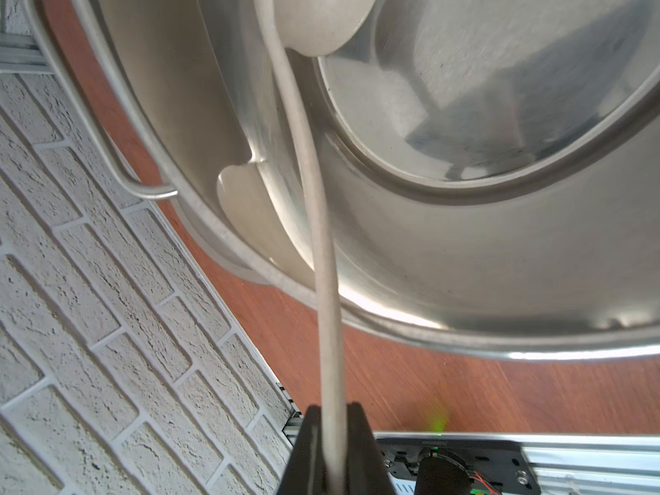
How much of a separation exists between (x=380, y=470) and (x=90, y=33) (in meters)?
0.17

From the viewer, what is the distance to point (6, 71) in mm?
422

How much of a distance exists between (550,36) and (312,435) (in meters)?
0.24

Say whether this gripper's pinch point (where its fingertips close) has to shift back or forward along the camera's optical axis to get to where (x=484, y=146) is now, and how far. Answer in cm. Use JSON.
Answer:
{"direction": "forward", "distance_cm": 10.9}

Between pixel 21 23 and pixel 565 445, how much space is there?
85.9cm

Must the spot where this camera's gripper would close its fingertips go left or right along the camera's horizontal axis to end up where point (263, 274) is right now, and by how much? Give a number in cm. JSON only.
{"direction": "left", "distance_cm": 3.2}

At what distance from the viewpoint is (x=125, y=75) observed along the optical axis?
12.0 cm

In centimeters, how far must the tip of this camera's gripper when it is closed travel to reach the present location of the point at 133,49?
16.2

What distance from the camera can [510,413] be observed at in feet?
0.96

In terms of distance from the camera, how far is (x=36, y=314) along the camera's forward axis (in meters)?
0.35

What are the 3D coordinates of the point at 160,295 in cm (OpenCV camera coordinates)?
(-28.1, 7.4, 46.6)

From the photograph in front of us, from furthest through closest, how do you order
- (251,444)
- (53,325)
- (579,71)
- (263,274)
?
(251,444) → (53,325) → (579,71) → (263,274)

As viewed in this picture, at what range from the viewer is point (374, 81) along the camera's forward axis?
0.22m

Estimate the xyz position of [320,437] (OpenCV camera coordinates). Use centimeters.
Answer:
(-0.3, 4.9, 7.6)

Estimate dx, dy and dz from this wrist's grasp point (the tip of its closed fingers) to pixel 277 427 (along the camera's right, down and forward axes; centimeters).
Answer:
(-10.3, 27.6, 44.3)

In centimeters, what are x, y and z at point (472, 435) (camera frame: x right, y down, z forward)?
(17.5, 21.5, 33.0)

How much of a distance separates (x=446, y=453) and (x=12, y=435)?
0.50 m

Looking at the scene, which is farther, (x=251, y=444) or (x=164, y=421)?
(x=251, y=444)

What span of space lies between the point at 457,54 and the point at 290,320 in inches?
13.46

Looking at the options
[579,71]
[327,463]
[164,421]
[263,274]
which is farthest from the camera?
[164,421]

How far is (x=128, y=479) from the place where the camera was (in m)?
0.36

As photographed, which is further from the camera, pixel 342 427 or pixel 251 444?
pixel 251 444

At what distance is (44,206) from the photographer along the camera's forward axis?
1.311 ft

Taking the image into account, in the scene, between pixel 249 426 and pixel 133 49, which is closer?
pixel 133 49

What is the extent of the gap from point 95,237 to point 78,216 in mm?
36

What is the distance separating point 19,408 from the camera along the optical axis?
0.32 m

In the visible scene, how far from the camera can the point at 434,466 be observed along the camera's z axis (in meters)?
0.34
